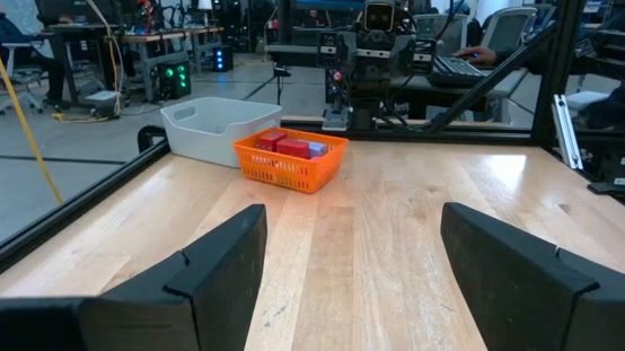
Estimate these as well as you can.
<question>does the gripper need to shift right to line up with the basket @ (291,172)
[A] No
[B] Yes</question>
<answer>A</answer>
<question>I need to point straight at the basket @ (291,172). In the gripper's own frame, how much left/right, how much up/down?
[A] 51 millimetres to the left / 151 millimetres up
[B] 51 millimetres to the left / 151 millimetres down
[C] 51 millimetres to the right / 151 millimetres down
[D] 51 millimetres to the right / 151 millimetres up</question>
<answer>B</answer>
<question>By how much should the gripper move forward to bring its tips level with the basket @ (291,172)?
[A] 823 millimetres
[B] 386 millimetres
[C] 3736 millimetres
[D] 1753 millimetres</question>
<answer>B</answer>
